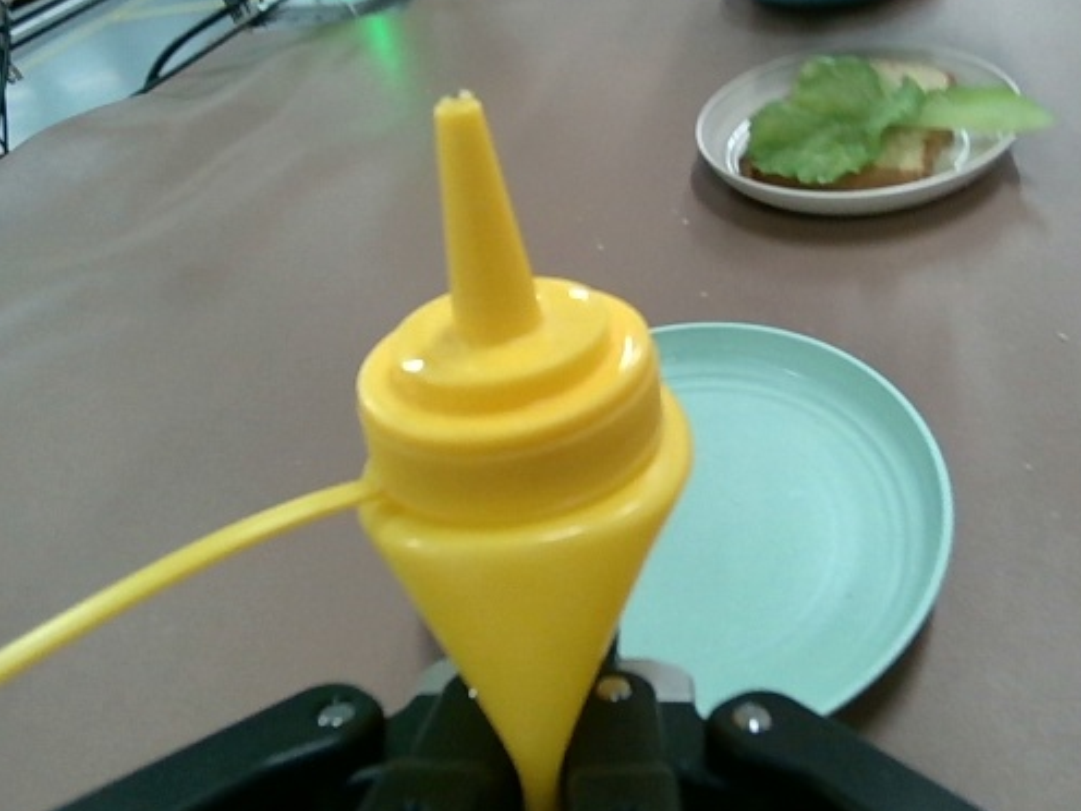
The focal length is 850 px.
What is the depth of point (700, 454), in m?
0.362
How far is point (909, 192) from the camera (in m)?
0.457
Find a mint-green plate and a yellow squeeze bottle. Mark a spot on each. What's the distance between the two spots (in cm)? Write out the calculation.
Mint-green plate: pixel (792, 576), depth ≈ 30.9 cm
Yellow squeeze bottle: pixel (526, 430), depth ≈ 9.5 cm
Offset in the image plane ≈ 10.8 cm
Depth offset = 30.9 − 9.5 = 21.4 cm
Total distance = √(offset in the image plane² + depth offset²) = √(10.8² + 21.4²) = 24.0 cm
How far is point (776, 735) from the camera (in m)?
0.105
